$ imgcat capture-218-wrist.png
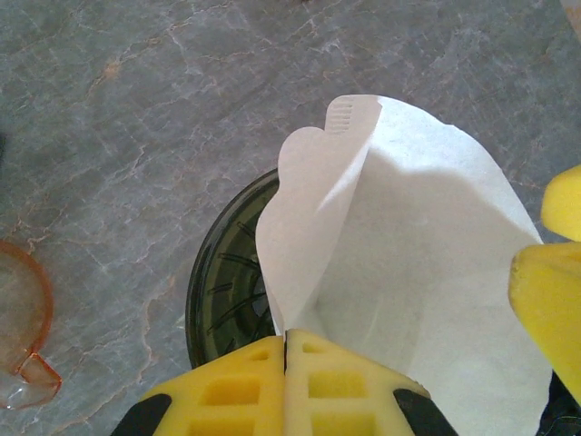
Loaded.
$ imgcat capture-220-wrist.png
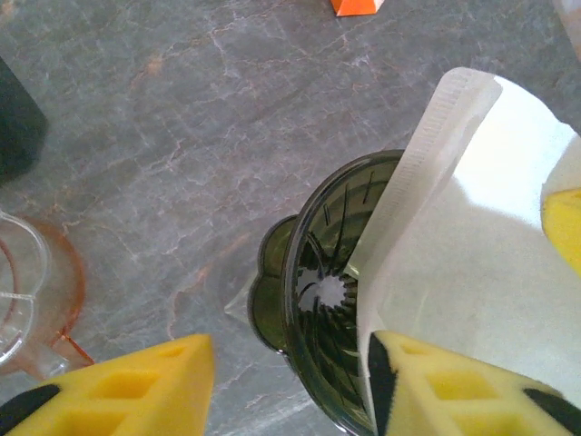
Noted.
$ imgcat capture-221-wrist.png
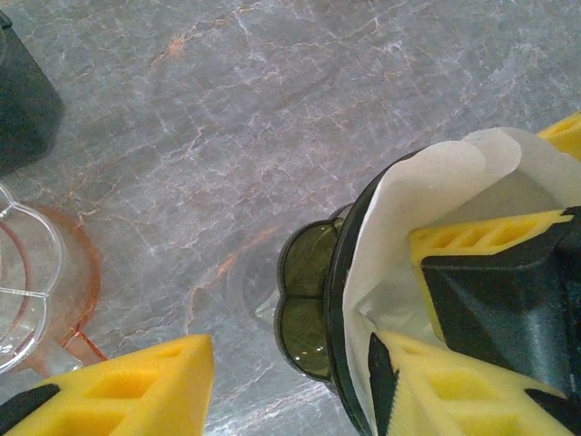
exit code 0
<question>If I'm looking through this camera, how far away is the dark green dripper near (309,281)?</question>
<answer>6.4 inches.</answer>
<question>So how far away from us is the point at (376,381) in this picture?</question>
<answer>3.4 inches.</answer>
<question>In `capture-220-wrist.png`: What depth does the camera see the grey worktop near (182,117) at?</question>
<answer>12.0 inches.</answer>
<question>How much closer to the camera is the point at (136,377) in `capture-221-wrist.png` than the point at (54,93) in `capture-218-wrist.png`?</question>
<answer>8.2 inches.</answer>
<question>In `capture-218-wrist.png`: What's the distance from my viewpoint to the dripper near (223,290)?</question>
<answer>4.5 inches.</answer>
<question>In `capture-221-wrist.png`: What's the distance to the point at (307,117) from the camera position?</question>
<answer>12.2 inches.</answer>
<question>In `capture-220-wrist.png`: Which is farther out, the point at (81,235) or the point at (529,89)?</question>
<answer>The point at (529,89).</answer>
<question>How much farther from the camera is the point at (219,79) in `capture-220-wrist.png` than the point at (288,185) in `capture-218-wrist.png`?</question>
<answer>8.5 inches.</answer>
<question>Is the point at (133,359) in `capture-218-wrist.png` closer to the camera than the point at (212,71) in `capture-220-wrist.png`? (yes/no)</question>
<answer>Yes.</answer>
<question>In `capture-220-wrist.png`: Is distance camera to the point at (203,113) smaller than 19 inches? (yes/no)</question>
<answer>Yes.</answer>
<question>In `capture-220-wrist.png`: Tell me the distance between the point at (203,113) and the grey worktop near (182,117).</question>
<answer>0.7 inches.</answer>
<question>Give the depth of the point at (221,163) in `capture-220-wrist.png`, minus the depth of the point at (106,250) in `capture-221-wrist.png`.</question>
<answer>2.3 inches.</answer>
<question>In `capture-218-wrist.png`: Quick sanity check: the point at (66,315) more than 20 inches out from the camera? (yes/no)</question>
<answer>No.</answer>
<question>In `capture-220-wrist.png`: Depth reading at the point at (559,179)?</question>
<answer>4.5 inches.</answer>
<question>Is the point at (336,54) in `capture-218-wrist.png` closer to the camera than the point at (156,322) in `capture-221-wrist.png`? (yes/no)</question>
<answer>No.</answer>
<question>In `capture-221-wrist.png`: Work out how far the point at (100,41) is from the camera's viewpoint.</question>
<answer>10.6 inches.</answer>
